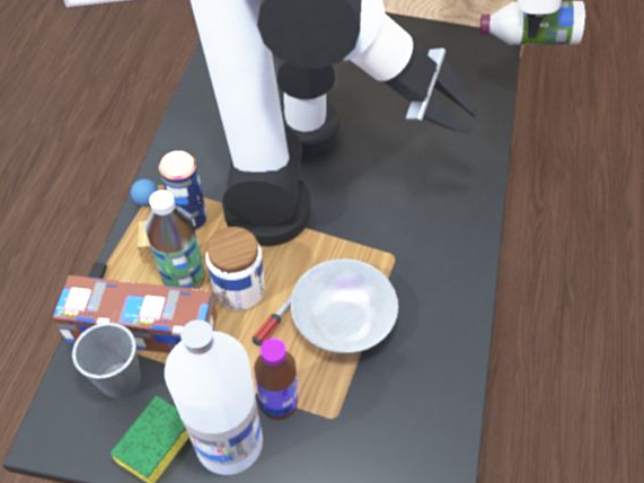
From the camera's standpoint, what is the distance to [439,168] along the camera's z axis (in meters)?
1.232

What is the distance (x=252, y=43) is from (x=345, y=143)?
428 mm

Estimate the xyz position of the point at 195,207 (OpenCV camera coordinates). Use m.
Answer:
(-0.191, -0.052, 1.107)

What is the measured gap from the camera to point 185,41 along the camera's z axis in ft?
8.467

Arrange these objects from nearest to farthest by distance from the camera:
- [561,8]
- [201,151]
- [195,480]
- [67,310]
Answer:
1. [195,480]
2. [67,310]
3. [561,8]
4. [201,151]

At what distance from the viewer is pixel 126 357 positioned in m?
1.003

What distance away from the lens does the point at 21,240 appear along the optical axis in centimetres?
209.2

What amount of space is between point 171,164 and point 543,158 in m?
1.549

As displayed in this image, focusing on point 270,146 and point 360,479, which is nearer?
point 360,479

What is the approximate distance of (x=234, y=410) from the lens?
0.773 m

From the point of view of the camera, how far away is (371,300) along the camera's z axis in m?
1.067

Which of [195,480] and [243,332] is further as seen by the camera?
[243,332]

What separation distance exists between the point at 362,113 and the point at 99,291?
0.568 meters

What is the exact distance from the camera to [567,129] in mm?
2365

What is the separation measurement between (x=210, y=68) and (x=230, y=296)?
317 mm

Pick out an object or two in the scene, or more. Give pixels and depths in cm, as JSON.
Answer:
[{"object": "cup", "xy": [107, 358], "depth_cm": 99.9}, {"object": "jar", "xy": [236, 268], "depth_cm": 97.7}, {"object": "screwdriver", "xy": [270, 324], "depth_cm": 103.6}, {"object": "can", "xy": [184, 184], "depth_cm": 105.6}]

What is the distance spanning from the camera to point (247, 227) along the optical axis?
111.4 centimetres

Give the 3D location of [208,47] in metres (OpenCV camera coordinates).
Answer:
(-0.133, -0.227, 0.868)
